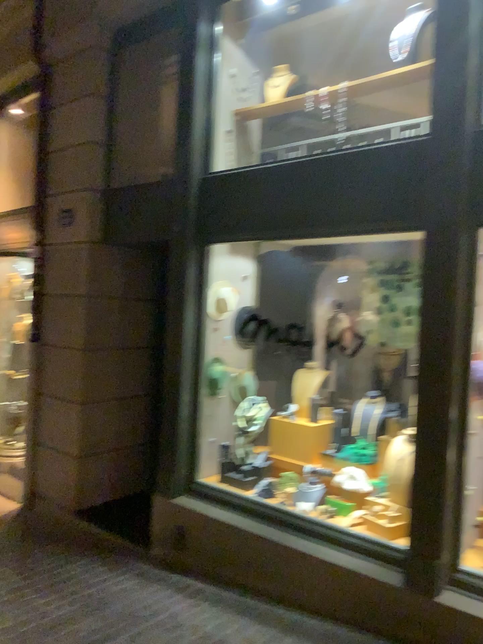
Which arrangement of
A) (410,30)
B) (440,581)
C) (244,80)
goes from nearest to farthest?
(440,581)
(410,30)
(244,80)

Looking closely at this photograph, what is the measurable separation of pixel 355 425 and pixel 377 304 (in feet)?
3.63

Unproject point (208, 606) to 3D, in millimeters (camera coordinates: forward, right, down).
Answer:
(3207, -190, 1744)

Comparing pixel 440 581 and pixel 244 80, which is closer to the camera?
pixel 440 581

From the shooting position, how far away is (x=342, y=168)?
3277 millimetres

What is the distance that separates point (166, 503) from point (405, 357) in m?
2.19

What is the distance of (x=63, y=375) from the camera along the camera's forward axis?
4844mm

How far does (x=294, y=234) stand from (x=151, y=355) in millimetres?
1968

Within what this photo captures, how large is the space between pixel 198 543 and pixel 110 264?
8.05 ft

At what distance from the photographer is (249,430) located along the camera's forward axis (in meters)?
4.11

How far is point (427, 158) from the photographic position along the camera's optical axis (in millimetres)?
2857

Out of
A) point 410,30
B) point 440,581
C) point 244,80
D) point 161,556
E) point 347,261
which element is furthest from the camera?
point 347,261

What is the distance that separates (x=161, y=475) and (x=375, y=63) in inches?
131

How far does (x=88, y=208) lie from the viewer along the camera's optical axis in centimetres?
474

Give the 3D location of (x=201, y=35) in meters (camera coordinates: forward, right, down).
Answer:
(3.97, -0.29, -2.07)

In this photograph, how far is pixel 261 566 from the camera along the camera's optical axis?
11.1 feet

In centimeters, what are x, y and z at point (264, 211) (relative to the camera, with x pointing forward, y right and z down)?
(365, 16, -71)

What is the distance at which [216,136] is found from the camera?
4078 mm

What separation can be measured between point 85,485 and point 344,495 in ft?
7.90

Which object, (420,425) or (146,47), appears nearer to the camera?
(420,425)

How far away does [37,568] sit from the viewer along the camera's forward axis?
3.75 metres

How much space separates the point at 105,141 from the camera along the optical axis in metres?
4.73

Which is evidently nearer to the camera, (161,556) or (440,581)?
(440,581)
